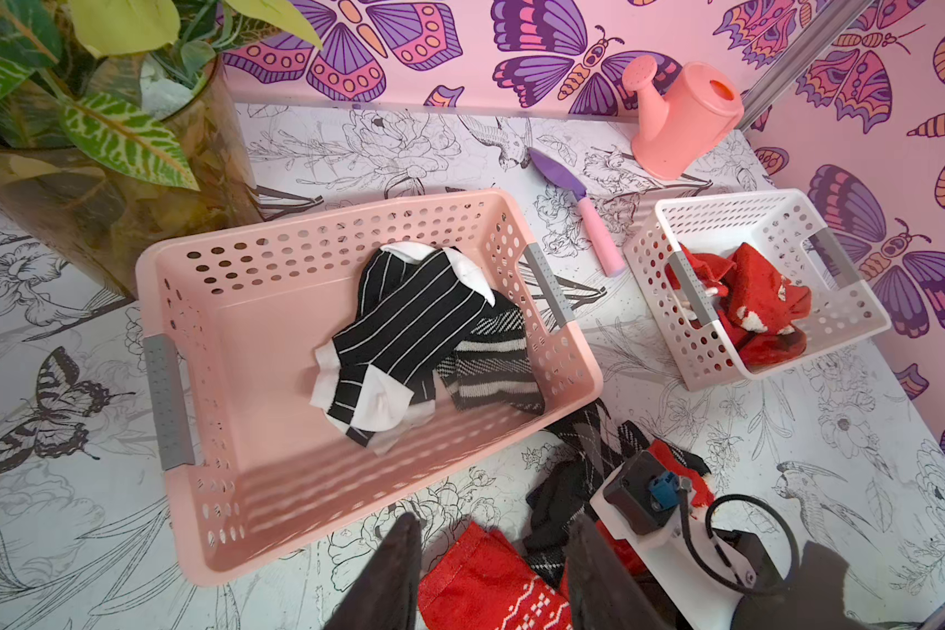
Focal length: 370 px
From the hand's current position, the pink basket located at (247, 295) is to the left.
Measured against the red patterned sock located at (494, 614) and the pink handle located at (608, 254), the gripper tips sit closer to the red patterned sock.
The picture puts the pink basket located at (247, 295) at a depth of 33 centimeters.
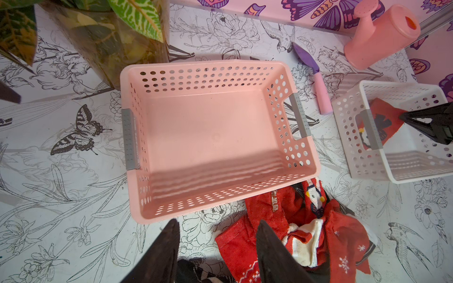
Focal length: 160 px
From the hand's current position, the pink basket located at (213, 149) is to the left.
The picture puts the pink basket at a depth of 31 centimeters.
